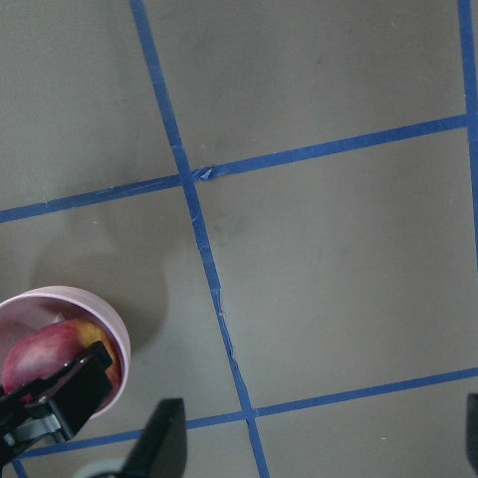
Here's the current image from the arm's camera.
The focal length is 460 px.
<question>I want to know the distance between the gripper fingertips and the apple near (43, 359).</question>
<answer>25.6 cm</answer>
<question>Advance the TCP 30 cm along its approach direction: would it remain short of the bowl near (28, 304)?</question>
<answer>No</answer>
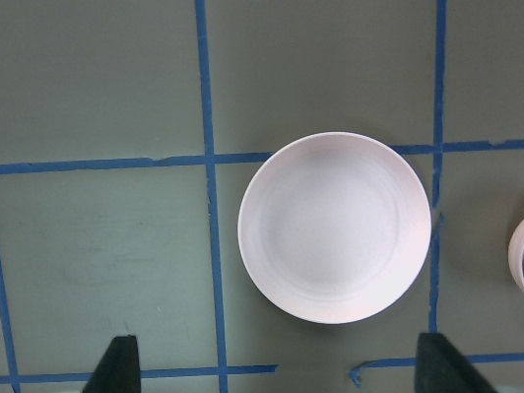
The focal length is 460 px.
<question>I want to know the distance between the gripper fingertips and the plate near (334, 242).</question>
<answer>33.9 cm</answer>
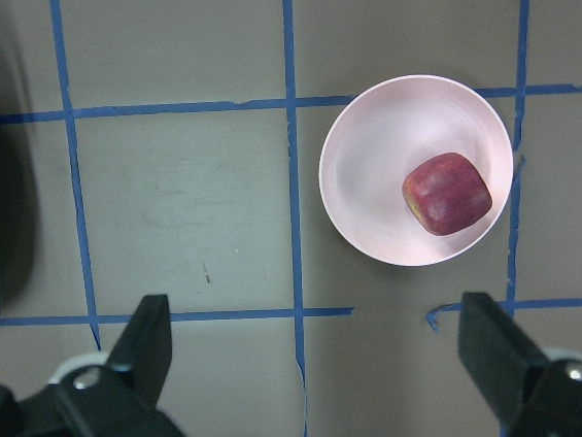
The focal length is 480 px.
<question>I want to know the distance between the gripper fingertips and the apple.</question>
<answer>31.2 cm</answer>
